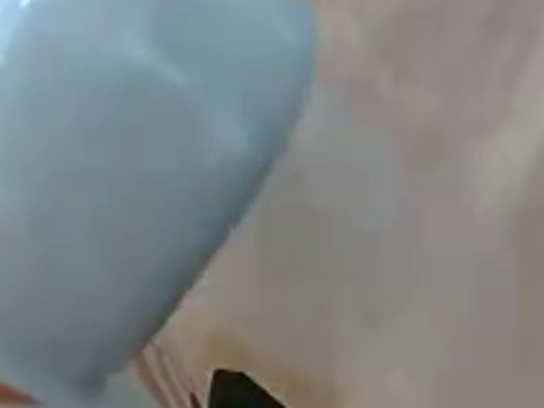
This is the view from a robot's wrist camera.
The spot at pixel (340,144) — depth in inches?
9.7 in
Camera distance of the spot at pixel (227,265) in inches?
9.9 in
What's the depth of the spot at pixel (373,214) in this frame in inches?
9.5 in
Which is farther away in this picture, the spot at pixel (147,52) or the spot at pixel (381,363)?
the spot at pixel (381,363)
How far off is the spot at pixel (450,368) from whoever took this picture in inches?
9.2 in
